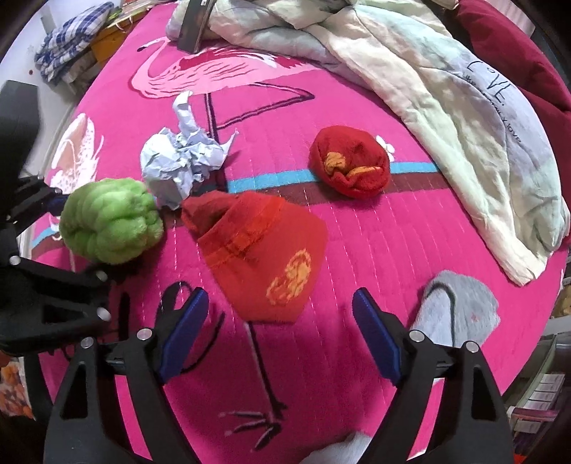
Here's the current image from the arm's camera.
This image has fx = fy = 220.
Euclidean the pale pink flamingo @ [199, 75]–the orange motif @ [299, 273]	12 inches.
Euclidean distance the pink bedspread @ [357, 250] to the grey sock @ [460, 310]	4 inches.
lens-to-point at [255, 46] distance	10 inches.
